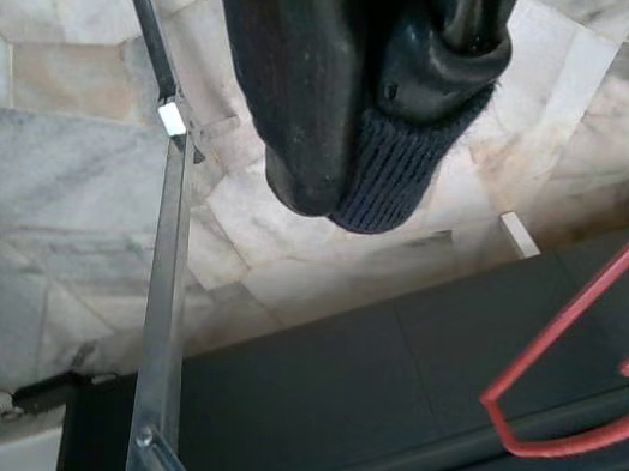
camera proximity the point at (469, 236) vs the point at (379, 151) = the point at (379, 151)
estimated depth of the point at (94, 297) = 0.964 m
closest between the point at (259, 266) and the point at (461, 124) = the point at (461, 124)
closer: the point at (76, 272) or the point at (281, 308) = the point at (76, 272)
line length the point at (94, 297) to the point at (469, 236) = 0.800 m
